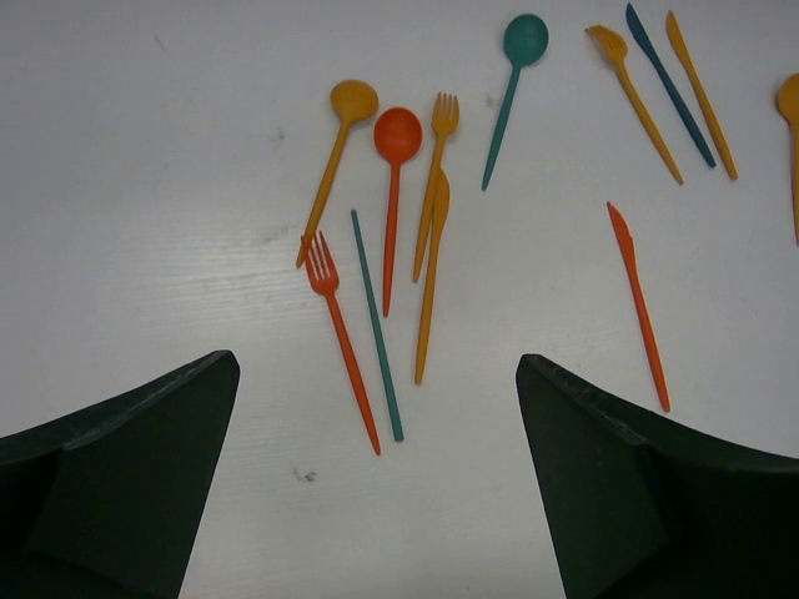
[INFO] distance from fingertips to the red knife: 34.5 cm
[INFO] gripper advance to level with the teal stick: 15.0 cm
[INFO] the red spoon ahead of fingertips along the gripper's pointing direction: 28.4 cm
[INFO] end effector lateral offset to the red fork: left by 3.7 cm
